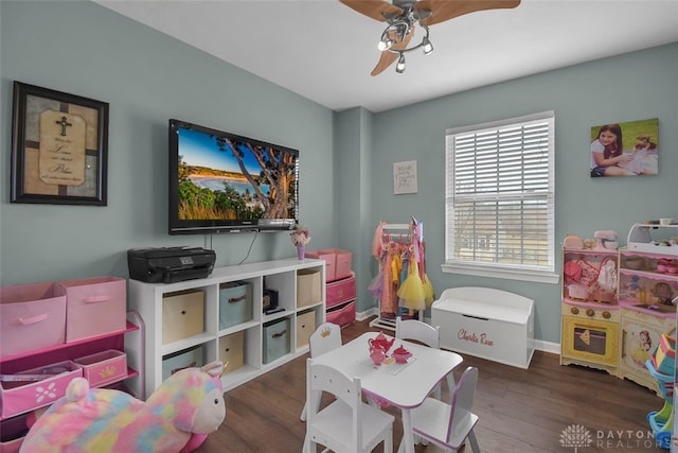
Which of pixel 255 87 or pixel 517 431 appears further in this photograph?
pixel 255 87

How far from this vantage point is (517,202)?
3.09 meters

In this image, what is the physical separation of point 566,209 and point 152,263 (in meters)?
3.34

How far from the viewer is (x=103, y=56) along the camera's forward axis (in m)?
2.05

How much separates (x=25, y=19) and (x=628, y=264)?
4331 mm

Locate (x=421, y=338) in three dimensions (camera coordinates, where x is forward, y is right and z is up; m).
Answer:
(1.89, 0.49, -0.67)

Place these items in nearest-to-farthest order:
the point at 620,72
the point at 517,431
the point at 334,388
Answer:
the point at 334,388
the point at 517,431
the point at 620,72

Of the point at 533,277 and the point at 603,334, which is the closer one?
the point at 603,334

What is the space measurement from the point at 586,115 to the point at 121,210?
149 inches

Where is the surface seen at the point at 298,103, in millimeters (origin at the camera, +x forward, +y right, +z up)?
(3486, -450, 1355)

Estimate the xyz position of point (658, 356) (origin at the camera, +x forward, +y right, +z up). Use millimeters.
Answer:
(1780, 1799, -734)

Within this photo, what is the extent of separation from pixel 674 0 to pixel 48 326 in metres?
4.10

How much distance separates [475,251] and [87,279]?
10.9 feet

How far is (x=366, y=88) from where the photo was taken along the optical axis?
10.8ft

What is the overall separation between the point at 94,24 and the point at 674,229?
4.33 meters

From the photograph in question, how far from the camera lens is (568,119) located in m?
2.82

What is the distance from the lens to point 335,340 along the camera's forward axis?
6.51ft

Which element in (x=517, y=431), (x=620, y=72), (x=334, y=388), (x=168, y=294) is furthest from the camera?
(x=620, y=72)

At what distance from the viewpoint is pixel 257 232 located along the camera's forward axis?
304 cm

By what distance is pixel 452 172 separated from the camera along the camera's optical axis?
11.4 ft

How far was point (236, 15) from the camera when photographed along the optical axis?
2.12 metres

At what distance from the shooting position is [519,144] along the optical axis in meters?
3.07
